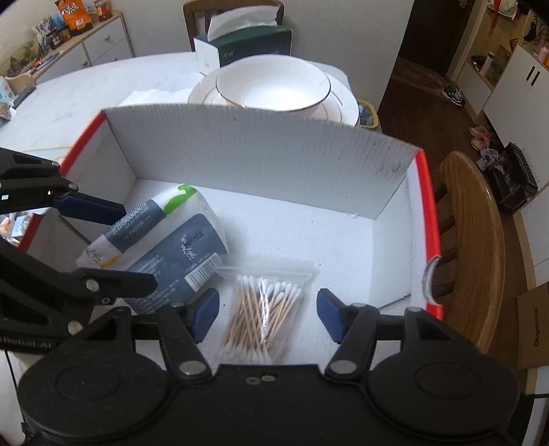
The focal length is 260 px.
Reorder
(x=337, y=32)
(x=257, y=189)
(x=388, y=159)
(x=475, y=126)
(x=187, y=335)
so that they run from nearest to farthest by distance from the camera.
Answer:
(x=187, y=335), (x=388, y=159), (x=257, y=189), (x=337, y=32), (x=475, y=126)

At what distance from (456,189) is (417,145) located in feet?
4.47

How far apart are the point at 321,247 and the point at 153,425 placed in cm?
21.6

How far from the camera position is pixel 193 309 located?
0.330 ft

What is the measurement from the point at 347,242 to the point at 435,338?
176 mm

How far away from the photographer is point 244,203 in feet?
0.84

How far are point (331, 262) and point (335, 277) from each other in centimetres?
1.5

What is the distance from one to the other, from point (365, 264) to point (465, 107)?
2.63 metres

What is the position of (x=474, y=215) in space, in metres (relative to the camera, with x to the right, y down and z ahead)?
(0.273, -0.025, 0.259)

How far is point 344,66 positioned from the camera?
3.087 feet

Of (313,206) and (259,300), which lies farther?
(313,206)

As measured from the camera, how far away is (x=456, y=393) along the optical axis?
38 mm

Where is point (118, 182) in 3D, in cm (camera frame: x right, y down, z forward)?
(-16.0, -5.5, 23.3)

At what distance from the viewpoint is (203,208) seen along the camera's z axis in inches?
7.61

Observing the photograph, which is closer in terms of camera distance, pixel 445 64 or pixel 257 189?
pixel 257 189

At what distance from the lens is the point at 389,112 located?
1.51m

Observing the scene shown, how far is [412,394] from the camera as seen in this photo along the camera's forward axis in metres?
0.04

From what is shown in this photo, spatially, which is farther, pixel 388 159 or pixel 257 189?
pixel 257 189

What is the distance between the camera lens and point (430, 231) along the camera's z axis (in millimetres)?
132

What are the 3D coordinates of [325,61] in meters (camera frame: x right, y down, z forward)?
(0.251, -0.777, 0.934)

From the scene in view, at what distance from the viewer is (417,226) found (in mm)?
148

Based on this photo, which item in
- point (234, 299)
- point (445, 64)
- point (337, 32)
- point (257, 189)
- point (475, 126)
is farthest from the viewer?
point (445, 64)

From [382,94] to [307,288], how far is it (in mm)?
1197
